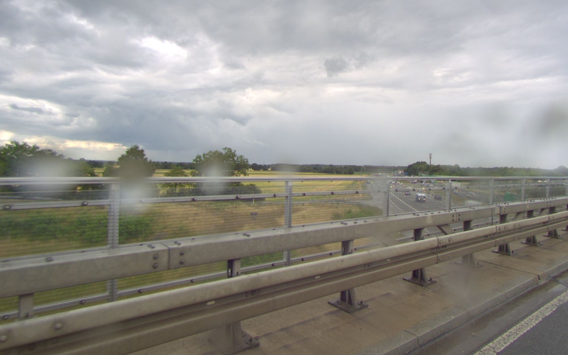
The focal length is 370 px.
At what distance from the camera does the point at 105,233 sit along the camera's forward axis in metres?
63.4

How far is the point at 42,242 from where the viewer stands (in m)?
59.8

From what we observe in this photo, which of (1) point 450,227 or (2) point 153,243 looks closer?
(1) point 450,227

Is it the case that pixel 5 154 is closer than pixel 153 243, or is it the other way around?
pixel 153 243

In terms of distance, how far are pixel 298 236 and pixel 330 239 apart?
7.17m

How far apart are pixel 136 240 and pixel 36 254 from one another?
12.9 m

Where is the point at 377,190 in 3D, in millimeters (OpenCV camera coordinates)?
(1418, 194, 5501)

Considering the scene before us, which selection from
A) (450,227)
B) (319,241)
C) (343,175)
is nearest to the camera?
(343,175)

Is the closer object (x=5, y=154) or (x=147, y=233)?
(x=147, y=233)

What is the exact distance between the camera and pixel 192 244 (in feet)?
170

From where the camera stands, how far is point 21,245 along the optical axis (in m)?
58.3

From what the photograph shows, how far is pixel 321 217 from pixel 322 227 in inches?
699

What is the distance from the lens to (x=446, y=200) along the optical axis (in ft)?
22.2

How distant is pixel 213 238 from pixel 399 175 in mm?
49814

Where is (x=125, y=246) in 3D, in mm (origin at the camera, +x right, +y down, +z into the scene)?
(-24236, 10167, 58184)

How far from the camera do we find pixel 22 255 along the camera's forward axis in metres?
52.3

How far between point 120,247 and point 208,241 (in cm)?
1488

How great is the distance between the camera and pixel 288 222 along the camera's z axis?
60.2 metres

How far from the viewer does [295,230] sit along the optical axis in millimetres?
54681

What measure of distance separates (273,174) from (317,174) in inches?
27.0

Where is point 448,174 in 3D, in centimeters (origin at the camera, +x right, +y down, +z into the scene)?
(316, -5, 688)

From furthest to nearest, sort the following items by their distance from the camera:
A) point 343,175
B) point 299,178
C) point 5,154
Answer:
point 5,154 → point 343,175 → point 299,178

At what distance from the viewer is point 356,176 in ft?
17.1
